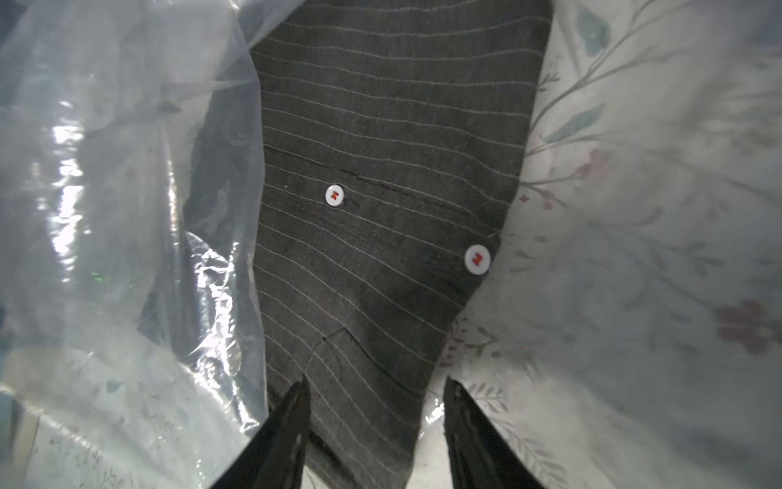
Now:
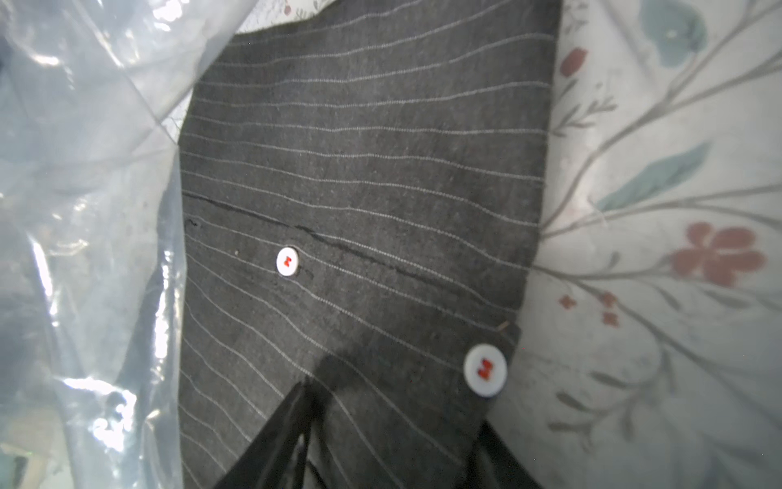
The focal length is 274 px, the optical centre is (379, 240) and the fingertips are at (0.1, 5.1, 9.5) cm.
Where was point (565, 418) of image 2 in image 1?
[519, 265]
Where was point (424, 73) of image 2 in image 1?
[452, 63]
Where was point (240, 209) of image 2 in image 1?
[285, 152]
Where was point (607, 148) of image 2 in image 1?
[553, 104]
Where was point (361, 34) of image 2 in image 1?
[404, 22]
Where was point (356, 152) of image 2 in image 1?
[393, 117]
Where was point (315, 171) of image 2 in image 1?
[357, 128]
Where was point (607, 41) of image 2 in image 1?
[557, 38]
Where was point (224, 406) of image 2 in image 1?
[277, 297]
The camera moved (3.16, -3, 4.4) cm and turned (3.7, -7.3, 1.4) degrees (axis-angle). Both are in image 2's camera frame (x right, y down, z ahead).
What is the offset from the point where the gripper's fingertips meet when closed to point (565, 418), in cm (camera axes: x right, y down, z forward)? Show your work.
Same point in image 1: (519, 265)
Lens distortion: small
With the camera's turn undone = (519, 265) rotated by (-3.7, 7.3, -1.4) degrees = (569, 282)
Parallax in y = 282 - 418 = -136 px
Pixels from centre = 282 - 240 = 42 px
Depth = (focal length × move down - pixels from centre × move ahead) / parallax = (274 × (-3) - 42 × 4.4) / (-136) = (-822 - 184.8) / (-136) = -1006.8 / (-136) = 7.4 cm
Right of the camera ≈ 5.1 cm
Down from the camera ≈ 4.5 cm
From the fingertips = (right, down, depth) - fingertips = (5.1, 4.5, 7.4) - (0.1, 5.1, 9.5) = (5.0, -0.6, -2.1) cm
Between the fingers? no
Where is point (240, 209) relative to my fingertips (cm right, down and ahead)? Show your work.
Same point in image 1: (285, 152)
Lens distortion: small
With the camera's turn undone = (285, 152) rotated by (-3.7, 7.3, -1.4) degrees = (322, 176)
Parallax in x = 322 - 240 = 82 px
Pixels from centre = 322 - 379 = -57 px
Depth = (focal length × move right - pixels from centre × move ahead) / parallax = (274 × 3.16 - (-57) × 4.4) / 82 = (865.84 - (-250.8)) / 82 = 1116.64 / 82 = 13.6 cm
Right of the camera ≈ -6.8 cm
Down from the camera ≈ -1.4 cm
From the fingertips = (right, down, depth) - fingertips = (-6.8, -1.4, 13.6) - (0.1, 5.1, 9.5) = (-6.9, -6.5, 4.1) cm
Between the fingers? no
